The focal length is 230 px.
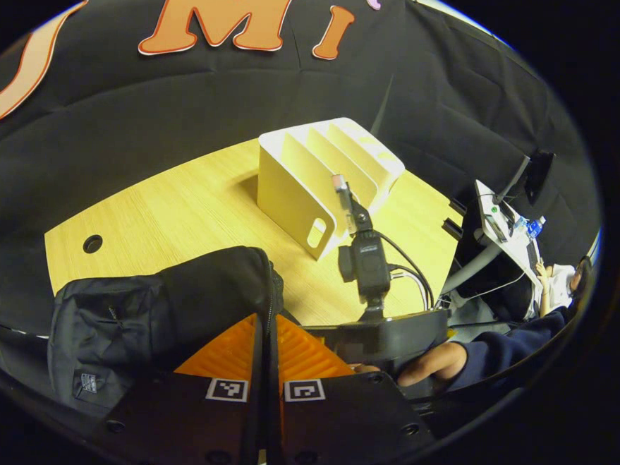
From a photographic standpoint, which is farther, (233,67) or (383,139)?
(383,139)

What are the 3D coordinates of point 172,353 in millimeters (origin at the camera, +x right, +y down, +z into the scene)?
(-171, 188, 218)

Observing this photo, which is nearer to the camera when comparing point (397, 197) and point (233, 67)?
point (233, 67)

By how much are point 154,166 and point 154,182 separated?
50 millimetres

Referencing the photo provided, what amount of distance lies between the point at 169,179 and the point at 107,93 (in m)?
0.330

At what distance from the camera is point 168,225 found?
1.385 feet

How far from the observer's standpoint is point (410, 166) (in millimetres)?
1294

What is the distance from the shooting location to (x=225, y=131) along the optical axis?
1.894 feet

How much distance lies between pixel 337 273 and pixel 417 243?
29.2 cm

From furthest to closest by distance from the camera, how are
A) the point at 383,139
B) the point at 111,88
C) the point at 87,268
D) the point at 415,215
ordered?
the point at 383,139 > the point at 415,215 > the point at 87,268 > the point at 111,88

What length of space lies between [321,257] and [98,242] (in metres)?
0.510

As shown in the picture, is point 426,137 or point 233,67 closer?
point 233,67

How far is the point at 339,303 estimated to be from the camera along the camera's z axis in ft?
1.382

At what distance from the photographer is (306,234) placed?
0.452 meters

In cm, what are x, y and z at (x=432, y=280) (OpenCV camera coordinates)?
(33.4, 14.1, 53.1)

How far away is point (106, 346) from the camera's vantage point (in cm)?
17.6

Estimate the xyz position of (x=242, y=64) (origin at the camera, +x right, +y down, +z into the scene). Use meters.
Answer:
(-0.135, -0.485, 0.401)

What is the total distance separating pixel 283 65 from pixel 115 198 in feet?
2.134

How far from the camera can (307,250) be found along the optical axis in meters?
0.483

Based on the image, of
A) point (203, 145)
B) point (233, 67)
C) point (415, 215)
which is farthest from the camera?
point (415, 215)

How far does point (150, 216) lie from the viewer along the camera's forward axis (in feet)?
1.383

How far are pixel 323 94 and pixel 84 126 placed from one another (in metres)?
0.765

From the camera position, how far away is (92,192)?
352 mm
